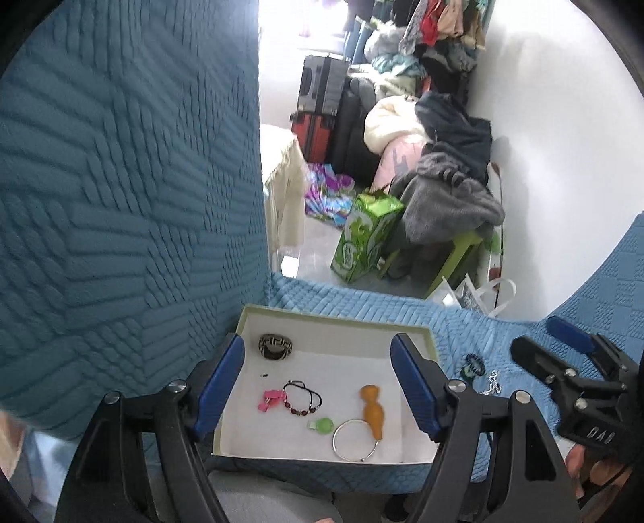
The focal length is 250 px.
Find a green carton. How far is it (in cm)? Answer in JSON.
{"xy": [364, 237], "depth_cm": 85.0}
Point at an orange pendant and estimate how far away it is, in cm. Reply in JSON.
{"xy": [373, 409], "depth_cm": 30.6}
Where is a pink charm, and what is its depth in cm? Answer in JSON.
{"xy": [268, 400], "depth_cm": 30.1}
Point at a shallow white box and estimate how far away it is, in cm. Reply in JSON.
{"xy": [418, 330], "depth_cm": 30.1}
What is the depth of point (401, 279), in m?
1.084
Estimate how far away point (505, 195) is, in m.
0.785
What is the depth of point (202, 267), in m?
0.203
